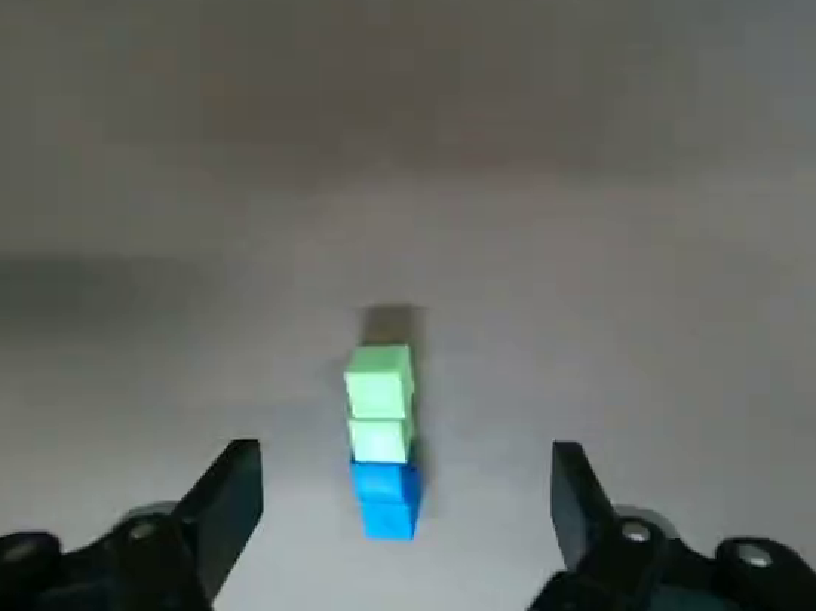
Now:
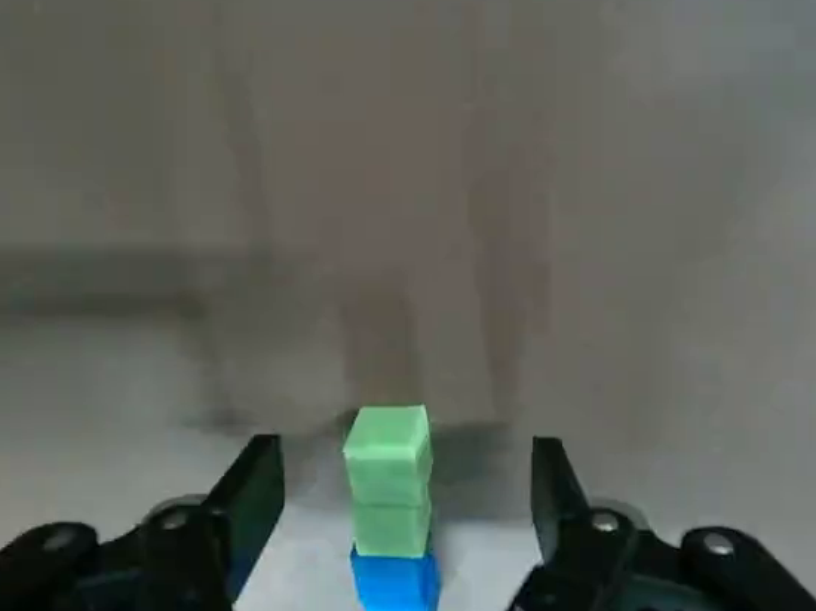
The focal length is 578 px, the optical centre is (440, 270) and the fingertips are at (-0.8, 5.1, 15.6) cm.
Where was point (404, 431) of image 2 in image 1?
[390, 362]
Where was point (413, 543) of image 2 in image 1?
[398, 450]
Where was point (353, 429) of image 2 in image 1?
[349, 362]
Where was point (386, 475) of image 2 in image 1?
[376, 395]
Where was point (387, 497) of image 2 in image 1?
[378, 413]
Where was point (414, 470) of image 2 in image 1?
[399, 390]
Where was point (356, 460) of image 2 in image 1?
[353, 384]
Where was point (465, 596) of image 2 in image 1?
[441, 506]
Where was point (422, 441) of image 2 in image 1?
[405, 369]
